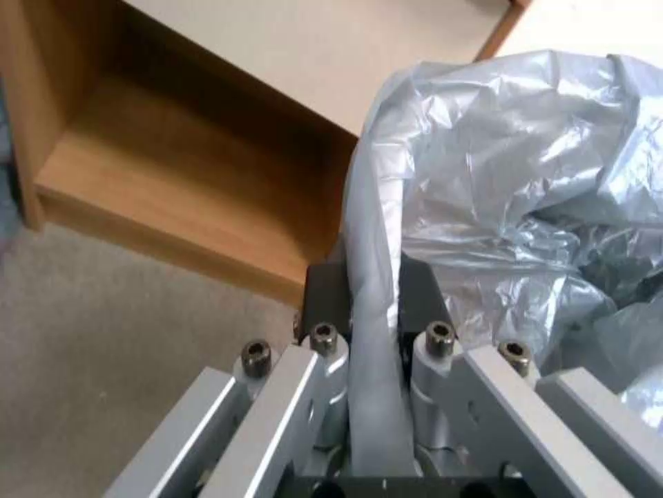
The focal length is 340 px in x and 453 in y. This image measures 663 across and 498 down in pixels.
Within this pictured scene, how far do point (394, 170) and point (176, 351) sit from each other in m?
0.42

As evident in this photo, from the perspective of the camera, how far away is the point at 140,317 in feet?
1.47

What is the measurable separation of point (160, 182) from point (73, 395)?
22.0cm

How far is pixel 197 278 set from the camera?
0.51 meters

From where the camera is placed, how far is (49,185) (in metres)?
0.39

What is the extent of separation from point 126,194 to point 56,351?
159 millimetres

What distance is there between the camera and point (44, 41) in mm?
343

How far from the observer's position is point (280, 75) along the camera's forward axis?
31.6cm

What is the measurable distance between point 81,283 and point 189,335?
141 mm

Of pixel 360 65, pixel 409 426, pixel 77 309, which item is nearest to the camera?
pixel 409 426

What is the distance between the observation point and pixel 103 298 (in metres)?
0.43

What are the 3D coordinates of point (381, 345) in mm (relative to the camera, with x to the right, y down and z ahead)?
(14, 21, 99)

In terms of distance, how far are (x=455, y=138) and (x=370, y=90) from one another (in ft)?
0.61

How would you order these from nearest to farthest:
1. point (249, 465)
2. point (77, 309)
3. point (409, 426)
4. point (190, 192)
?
point (249, 465)
point (409, 426)
point (77, 309)
point (190, 192)

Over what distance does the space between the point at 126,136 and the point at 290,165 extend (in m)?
0.26

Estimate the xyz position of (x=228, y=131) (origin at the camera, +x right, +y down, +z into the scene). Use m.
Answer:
(-0.178, -0.151, 0.578)

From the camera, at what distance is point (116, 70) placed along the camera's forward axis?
51.6 cm

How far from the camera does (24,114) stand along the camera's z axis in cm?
34.2

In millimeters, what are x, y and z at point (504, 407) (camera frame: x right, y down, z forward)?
(35, 24, 69)

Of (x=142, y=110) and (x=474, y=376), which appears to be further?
(x=142, y=110)

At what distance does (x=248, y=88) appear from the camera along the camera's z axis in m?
0.65

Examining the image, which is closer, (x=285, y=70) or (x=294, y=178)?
(x=285, y=70)

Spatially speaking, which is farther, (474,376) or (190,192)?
(190,192)
